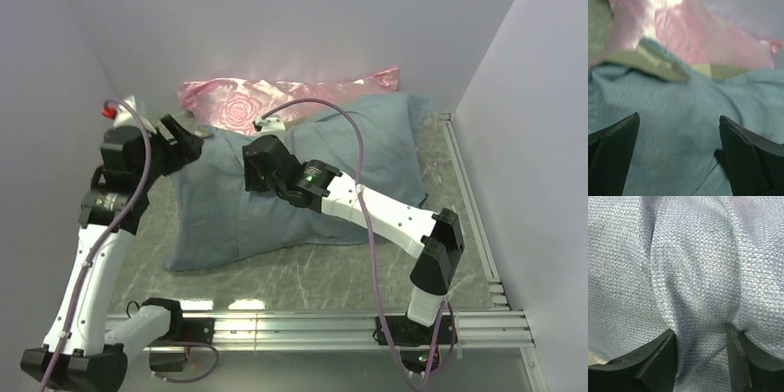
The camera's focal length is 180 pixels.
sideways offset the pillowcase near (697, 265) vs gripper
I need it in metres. 0.003 m left.
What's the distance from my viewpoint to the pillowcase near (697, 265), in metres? 0.118 m.
